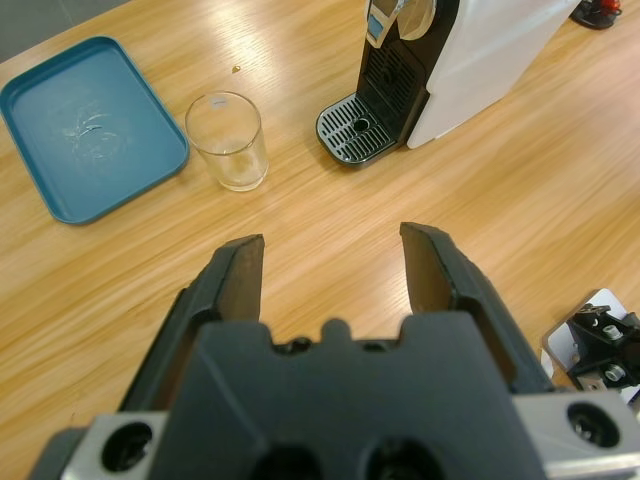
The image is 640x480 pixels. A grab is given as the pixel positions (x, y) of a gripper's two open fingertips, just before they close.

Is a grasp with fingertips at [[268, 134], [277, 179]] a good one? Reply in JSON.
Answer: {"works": false, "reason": "slips"}

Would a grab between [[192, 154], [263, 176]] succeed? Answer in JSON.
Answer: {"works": false, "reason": "blocked"}

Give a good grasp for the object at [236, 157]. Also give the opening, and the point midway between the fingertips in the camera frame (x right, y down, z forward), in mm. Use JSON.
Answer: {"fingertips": [[219, 193], [242, 145]], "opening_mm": 59, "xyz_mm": [-99, -93, 306]}

